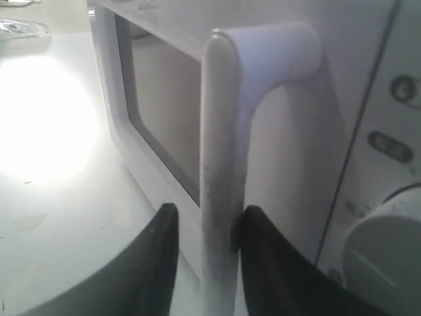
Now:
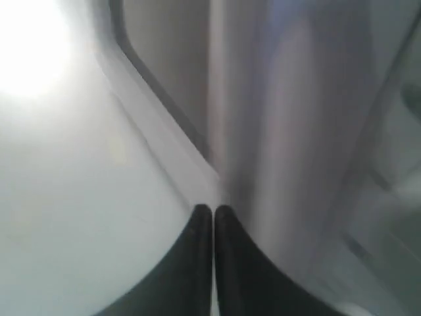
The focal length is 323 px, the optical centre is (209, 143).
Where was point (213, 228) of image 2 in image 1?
on the gripper
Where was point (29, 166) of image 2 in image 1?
[13, 231]
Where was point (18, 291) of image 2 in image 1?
out of view
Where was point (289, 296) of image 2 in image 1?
on the gripper
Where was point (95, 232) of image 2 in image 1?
hidden
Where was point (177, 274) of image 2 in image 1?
on the gripper
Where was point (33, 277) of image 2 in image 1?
out of view
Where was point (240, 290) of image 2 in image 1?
on the gripper
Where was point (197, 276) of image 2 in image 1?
on the gripper
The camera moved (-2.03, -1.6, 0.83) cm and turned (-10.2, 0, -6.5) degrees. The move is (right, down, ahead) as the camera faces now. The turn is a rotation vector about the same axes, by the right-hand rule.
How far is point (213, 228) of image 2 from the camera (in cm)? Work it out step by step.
Match in image 1: it moves with the camera, so can't triangulate
Depth ≈ 10.0 cm
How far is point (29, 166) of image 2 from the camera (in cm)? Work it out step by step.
Match in image 1: (13, 231)
Lens distortion: small
With the camera's turn undone = (13, 231) rotated by (10.2, 0, 6.5) degrees = (13, 150)
Parallax in x = 13 - 29 = -16 px
Pixels from centre = 13 - 209 = -196 px
Depth = (focal length · move right - pixels from centre · move ahead) / parallax = (323 · (-2.03) - (-196) · 0.83) / (-16) = (-655.69 - (-162.68)) / (-16) = -493.01 / (-16) = 30.8 cm
